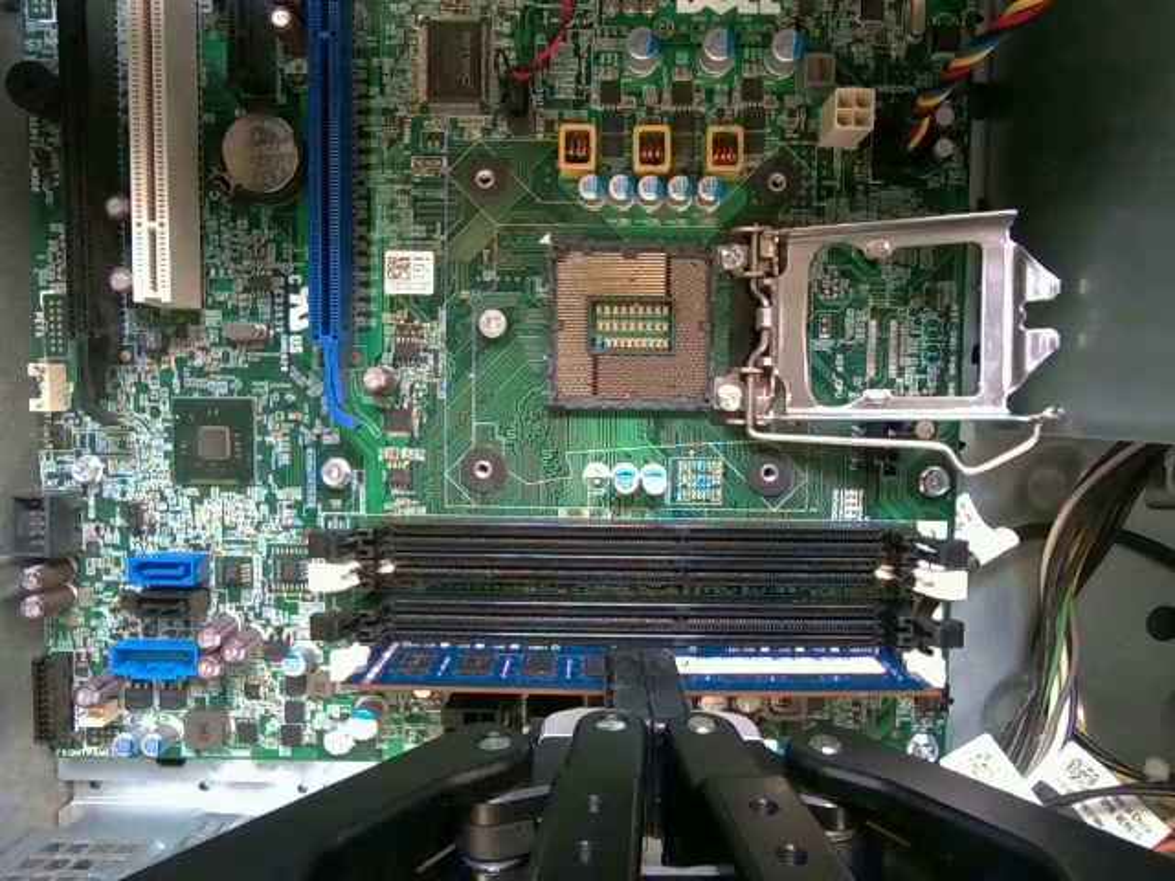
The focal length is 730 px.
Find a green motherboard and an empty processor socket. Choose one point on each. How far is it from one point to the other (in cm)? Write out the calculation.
Green motherboard: at (459, 423), depth ≈ 19.0 cm
Empty processor socket: at (636, 327), depth ≈ 18.8 cm
Gap in the image plane ≈ 5.2 cm
Depth gap = 19.0 - 18.8 = 0.2 cm
Straight-line distance = √(gap in the image plane² + depth gap²) = √(5.2² + 0.2²) = 5.2 cm
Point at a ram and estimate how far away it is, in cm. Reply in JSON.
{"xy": [478, 665], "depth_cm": 17.4}
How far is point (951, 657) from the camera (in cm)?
20.2
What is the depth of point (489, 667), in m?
0.173
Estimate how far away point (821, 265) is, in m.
0.187
